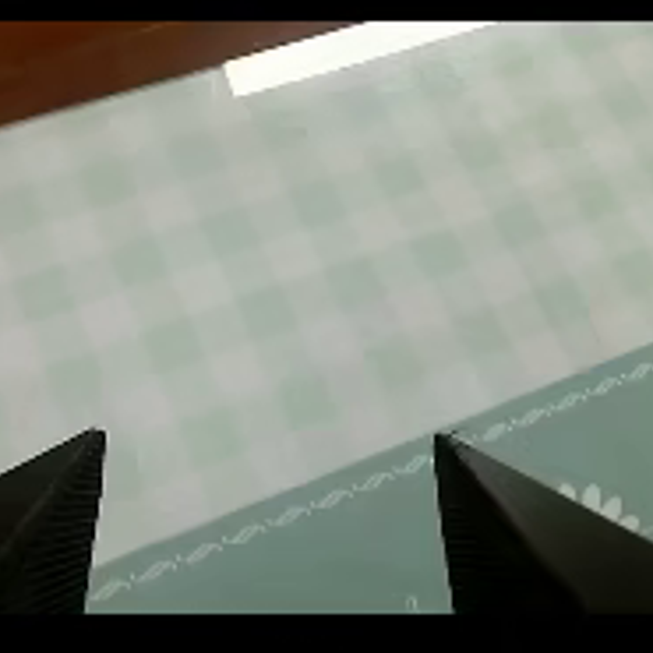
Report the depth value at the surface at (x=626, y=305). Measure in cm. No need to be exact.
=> Depth: 72 cm.
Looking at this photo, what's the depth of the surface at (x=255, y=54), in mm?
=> Around 751 mm.
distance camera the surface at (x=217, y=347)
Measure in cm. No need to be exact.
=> I'd estimate 65 cm.
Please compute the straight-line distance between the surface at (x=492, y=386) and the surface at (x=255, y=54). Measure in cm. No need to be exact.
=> Approximately 36 cm.
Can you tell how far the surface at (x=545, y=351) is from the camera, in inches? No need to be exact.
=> I'd say 27 in.
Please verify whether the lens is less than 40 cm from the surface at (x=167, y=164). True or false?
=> false
